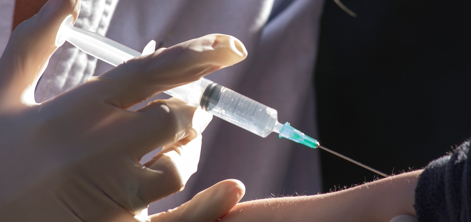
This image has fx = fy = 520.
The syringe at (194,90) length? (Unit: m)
Around 0.153 metres
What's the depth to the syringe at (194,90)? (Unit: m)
Around 0.227 metres
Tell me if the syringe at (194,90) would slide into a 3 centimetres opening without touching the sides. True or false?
True
